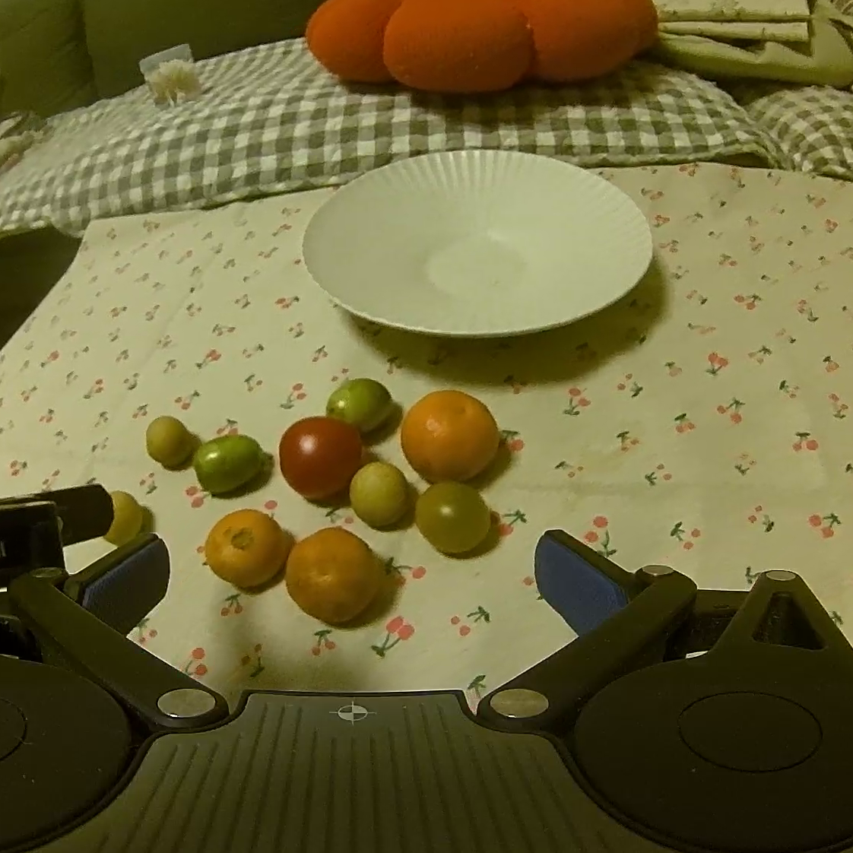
> If you measured both the red tomato at column 320, row 458 and the orange pumpkin-shaped cushion at column 476, row 24, which would turn out narrower? Return JSON.
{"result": "red tomato"}
> Seen from the camera, does the orange pumpkin-shaped cushion at column 476, row 24 appear closer or farther than the red tomato at column 320, row 458? Return JSON.
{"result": "farther"}
> To land on the white plate at column 480, row 245, should the red tomato at column 320, row 458 move up or down on screen? Return JSON.
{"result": "up"}
> camera-relative depth of the white plate at column 480, row 245 versus the red tomato at column 320, row 458: farther or closer? Return JSON.
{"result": "farther"}
> Which horizontal direction in the frame leads the red tomato at column 320, row 458 to the orange pumpkin-shaped cushion at column 476, row 24? Return JSON.
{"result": "right"}
> What horizontal direction, left or right, takes the red tomato at column 320, row 458 to the white plate at column 480, row 245 in this picture? Return JSON.
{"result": "right"}
